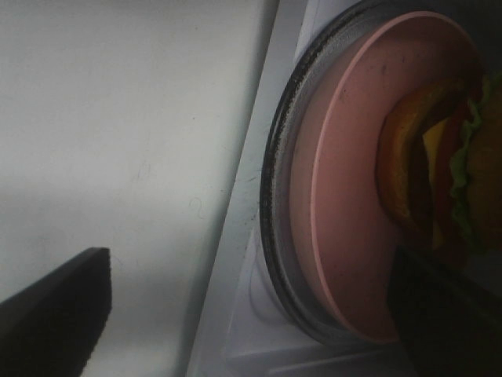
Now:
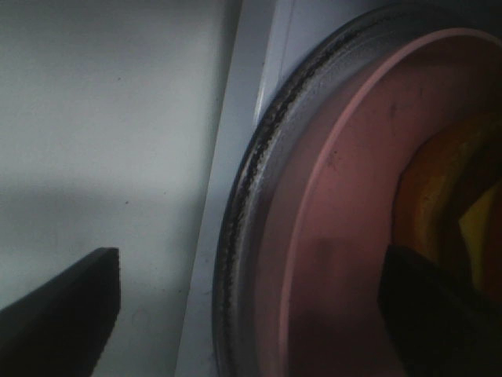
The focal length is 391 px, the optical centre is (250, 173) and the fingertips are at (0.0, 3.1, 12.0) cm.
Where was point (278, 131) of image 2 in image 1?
[309, 70]
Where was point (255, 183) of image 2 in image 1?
[293, 103]
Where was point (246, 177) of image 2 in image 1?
[288, 98]
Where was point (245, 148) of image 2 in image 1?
[288, 77]
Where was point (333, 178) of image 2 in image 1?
[342, 109]
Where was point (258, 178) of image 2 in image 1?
[295, 100]
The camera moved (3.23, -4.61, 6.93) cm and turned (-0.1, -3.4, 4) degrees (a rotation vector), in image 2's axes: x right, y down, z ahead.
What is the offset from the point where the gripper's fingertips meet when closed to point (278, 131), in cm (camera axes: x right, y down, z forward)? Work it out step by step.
In image 1: (309, 70)
Lens distortion: small
Without the rotation = (309, 70) rotated by (0.1, 3.4, -4) degrees = (326, 63)
Disparity in y = 63 - 131 = -68 px
Pixels from centre = 63 - 173 = -110 px
Depth = (focal length · move down - pixels from centre · move ahead) / disparity = (391 · (-4.61) - (-110) · 6.93) / (-68) = (-1802.51 - (-762.3)) / (-68) = -1040.21 / (-68) = 15.3 cm
Right of the camera = (x - centre x) · depth / focal length = (278 - 250) · 15.3 / 391 = 1.1 cm
Down from the camera = (y - centre y) · depth / focal length = (131 - 173) · 15.3 / 391 = -1.6 cm
Offset = (right, down, depth) - fingertips = (1.1, -1.6, 15.3) - (0.0, 3.1, 12.0) = (1.1, -4.7, 3.3) cm
Would the fingertips close on that exact spot? no
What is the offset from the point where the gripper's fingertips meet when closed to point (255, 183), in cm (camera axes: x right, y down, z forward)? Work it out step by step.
In image 1: (293, 103)
Lens distortion: small
Without the rotation = (293, 103) rotated by (0.1, 3.4, -4) degrees = (312, 98)
Disparity in y = 98 - 183 = -85 px
Pixels from centre = 98 - 173 = -75 px
Depth = (focal length · move down - pixels from centre · move ahead) / disparity = (391 · (-4.61) - (-75) · 6.93) / (-85) = (-1802.51 - (-519.75)) / (-85) = -1282.76 / (-85) = 15.1 cm
Right of the camera = (x - centre x) · depth / focal length = (255 - 250) · 15.1 / 391 = 0.2 cm
Down from the camera = (y - centre y) · depth / focal length = (183 - 173) · 15.1 / 391 = 0.4 cm
Offset = (right, down, depth) - fingertips = (0.2, 0.4, 15.1) - (0.0, 3.1, 12.0) = (0.2, -2.7, 3.1) cm
Would the fingertips close on that exact spot? no
